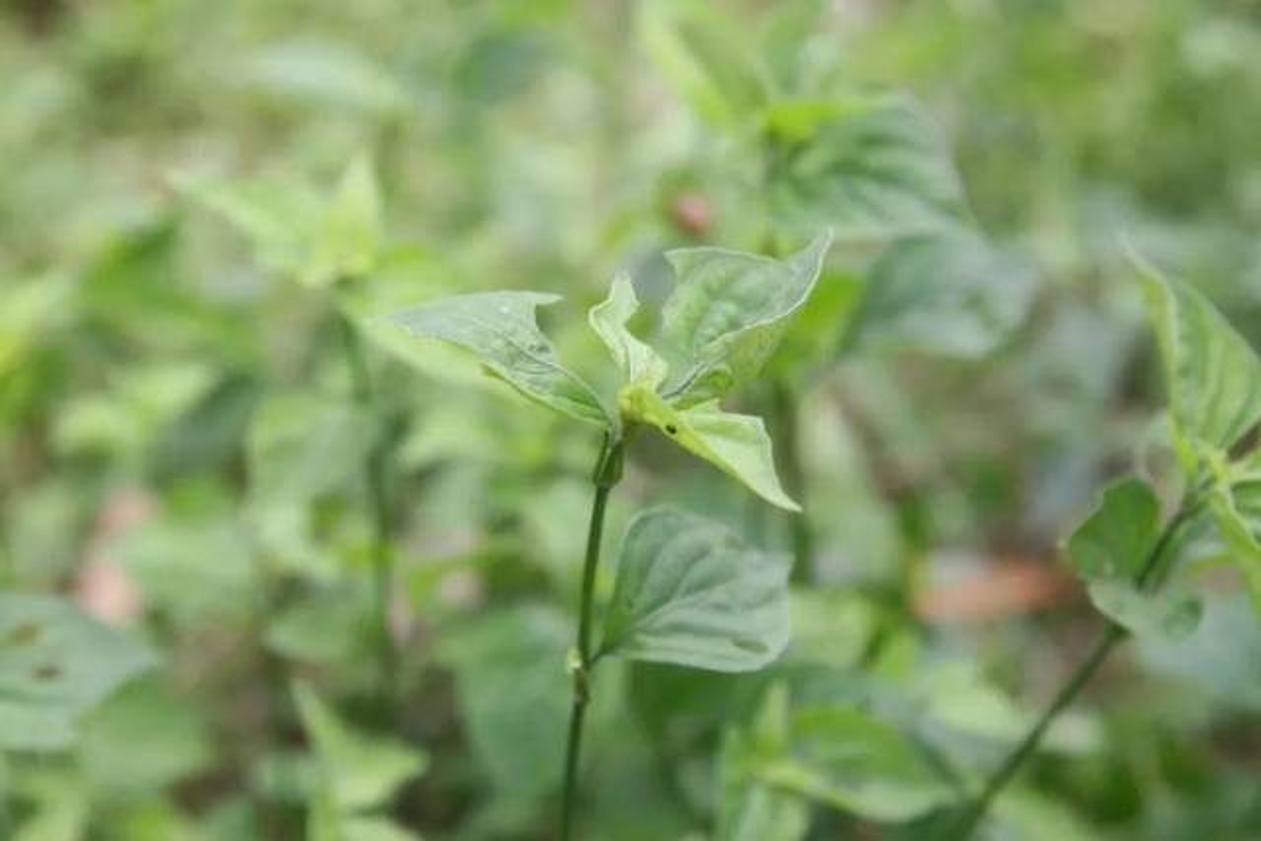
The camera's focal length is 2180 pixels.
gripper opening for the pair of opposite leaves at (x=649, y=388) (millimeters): 43
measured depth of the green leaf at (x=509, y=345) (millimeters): 534
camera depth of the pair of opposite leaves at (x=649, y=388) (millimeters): 520
